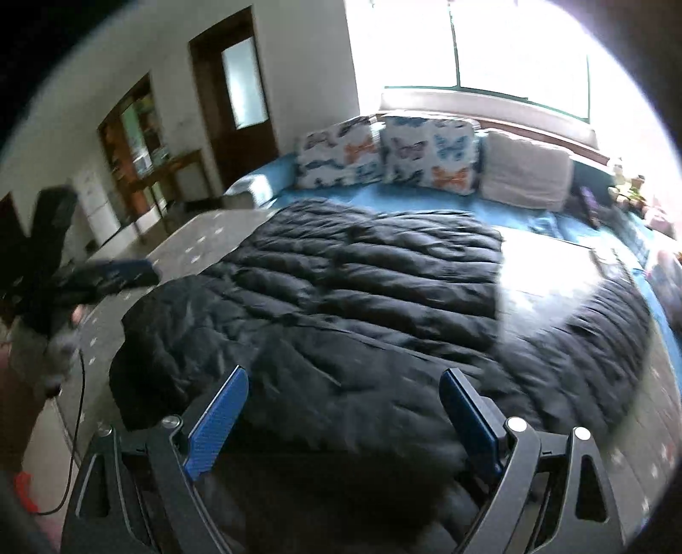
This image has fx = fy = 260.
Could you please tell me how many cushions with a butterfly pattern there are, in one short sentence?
There are two cushions with a butterfly pattern.

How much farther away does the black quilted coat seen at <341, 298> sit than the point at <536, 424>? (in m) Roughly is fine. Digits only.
0.15

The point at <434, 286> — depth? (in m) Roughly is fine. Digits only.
0.28

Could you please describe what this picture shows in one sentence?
A black quilted jacket is spread out on a covered surface in front of a gripper, with a blue sofa and a bright window behind it.

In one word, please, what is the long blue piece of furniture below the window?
Sofa

